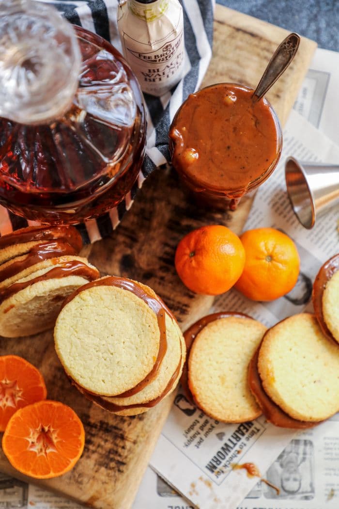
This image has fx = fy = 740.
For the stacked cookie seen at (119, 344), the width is 73 mm.
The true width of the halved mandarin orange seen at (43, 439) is 53 mm.
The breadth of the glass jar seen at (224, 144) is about 75 mm.
